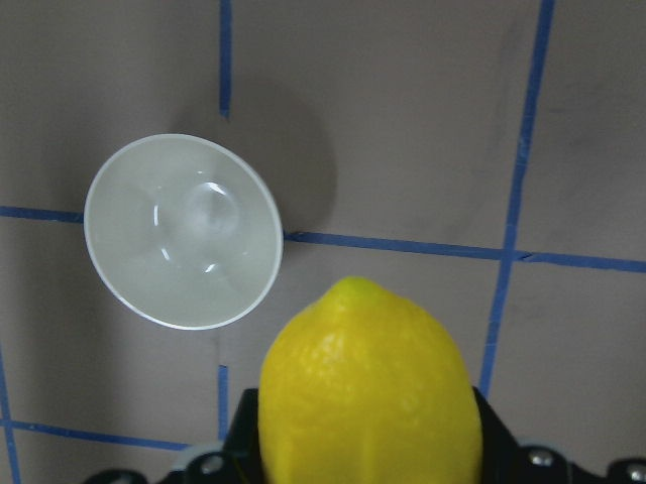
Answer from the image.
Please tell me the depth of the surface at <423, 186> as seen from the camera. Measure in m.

0.382m.

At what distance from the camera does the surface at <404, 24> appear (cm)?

35.0cm.

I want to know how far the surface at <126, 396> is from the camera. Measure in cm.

46.9cm.

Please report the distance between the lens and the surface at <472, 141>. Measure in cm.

36.8cm.

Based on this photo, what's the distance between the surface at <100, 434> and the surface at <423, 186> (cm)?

41.0cm.

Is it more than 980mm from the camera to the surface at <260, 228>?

No.

